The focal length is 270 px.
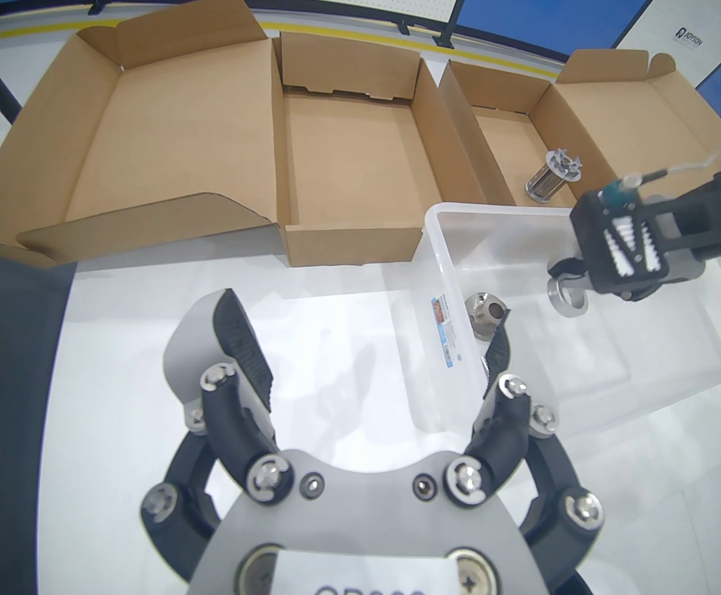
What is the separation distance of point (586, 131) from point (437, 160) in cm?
25.9

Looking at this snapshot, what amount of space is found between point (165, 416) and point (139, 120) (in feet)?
1.03

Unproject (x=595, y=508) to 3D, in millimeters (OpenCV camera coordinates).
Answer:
(61, 53, 62)

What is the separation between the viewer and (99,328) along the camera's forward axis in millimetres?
238

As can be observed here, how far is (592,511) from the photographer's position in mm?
61

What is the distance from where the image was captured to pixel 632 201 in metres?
0.16

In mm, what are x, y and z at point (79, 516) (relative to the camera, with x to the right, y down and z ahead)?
(-212, 167, 183)

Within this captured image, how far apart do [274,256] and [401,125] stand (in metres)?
0.29

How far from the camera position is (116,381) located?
8.80 inches

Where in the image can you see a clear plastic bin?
(444,226)

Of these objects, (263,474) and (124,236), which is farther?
(124,236)

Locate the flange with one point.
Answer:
(485, 316)

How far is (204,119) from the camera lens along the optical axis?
277 mm

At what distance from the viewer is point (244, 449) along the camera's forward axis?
0.231 ft

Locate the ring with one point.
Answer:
[566,297]

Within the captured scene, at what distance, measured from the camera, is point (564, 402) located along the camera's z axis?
28.6 cm

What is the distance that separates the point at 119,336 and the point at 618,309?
0.59 metres

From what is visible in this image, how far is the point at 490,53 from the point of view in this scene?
52.85 inches

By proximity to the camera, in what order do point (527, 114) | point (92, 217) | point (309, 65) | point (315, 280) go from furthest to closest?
point (527, 114) → point (309, 65) → point (315, 280) → point (92, 217)

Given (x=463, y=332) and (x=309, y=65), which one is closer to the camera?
(x=463, y=332)
